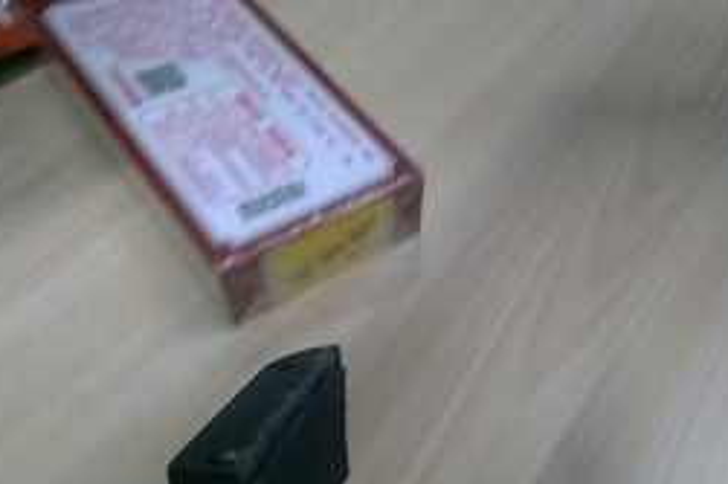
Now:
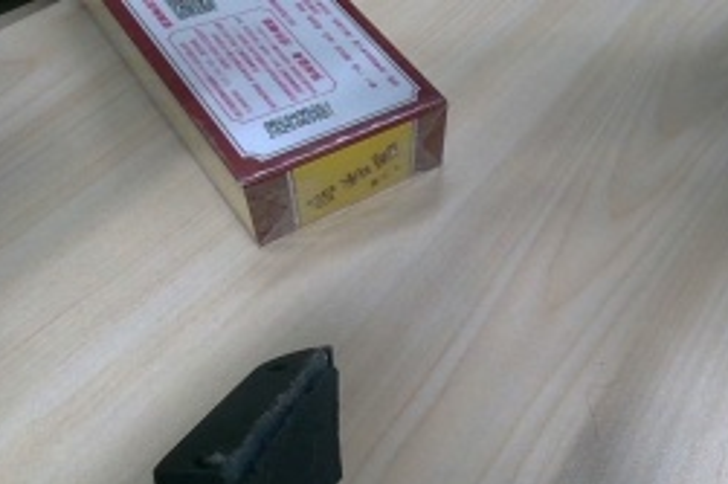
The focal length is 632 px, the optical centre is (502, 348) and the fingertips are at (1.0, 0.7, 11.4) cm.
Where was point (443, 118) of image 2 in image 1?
[420, 190]
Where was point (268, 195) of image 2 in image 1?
[243, 279]
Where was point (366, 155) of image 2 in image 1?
[343, 232]
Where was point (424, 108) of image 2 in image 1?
[401, 185]
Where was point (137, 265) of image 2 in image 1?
[111, 351]
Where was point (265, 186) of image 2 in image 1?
[239, 273]
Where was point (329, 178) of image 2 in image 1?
[304, 257]
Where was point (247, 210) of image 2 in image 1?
[223, 293]
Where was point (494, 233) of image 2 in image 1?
[474, 303]
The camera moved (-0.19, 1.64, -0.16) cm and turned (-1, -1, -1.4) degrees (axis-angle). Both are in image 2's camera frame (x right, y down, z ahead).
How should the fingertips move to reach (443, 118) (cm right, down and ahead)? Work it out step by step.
Match in image 1: (420, 190)
Lens distortion: small
Without the rotation = (420, 190) rotated by (1, 1, 1.4) degrees = (435, 177)
Parallax in y = 177 − 118 = 59 px
Pixels from centre = 177 − 348 = -171 px
Depth = (focal length × move down − pixels from centre × move ahead) ÷ parallax = (632 × 1.64 − (-171) × (-0.16)) ÷ 59 = (1036.48 − 27.36) ÷ 59 = 1009.12 ÷ 59 = 17.1 cm
Right of the camera = (x − centre x) × depth ÷ focal length = (443 − 502) × 17.1 ÷ 632 = -1.6 cm
Down from the camera = (y − centre y) × depth ÷ focal length = (118 − 348) × 17.1 ÷ 632 = -6.2 cm
Offset = (right, down, depth) − fingertips = (-1.6, -6.2, 17.1) − (1.0, 0.7, 11.4) = (-2.6, -6.9, 5.7) cm
Would closing now pinch that exact spot? no
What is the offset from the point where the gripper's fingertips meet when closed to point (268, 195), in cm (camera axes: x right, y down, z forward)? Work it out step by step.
Match in image 1: (243, 279)
Lens distortion: small
Without the rotation = (243, 279) rotated by (1, 1, 1.4) degrees = (257, 262)
Parallax in y = 262 − 195 = 67 px
Pixels from centre = 262 − 348 = -86 px
Depth = (focal length × move down − pixels from centre × move ahead) ÷ parallax = (632 × 1.64 − (-86) × (-0.16)) ÷ 67 = (1036.48 − 13.76) ÷ 67 = 1022.72 ÷ 67 = 15.3 cm
Right of the camera = (x − centre x) × depth ÷ focal length = (268 − 502) × 15.3 ÷ 632 = -5.7 cm
Down from the camera = (y − centre y) × depth ÷ focal length = (195 − 348) × 15.3 ÷ 632 = -3.7 cm
Offset = (right, down, depth) − fingertips = (-5.7, -3.7, 15.3) − (1.0, 0.7, 11.4) = (-6.7, -4.4, 3.9) cm
Would closing now pinch that exact spot? no
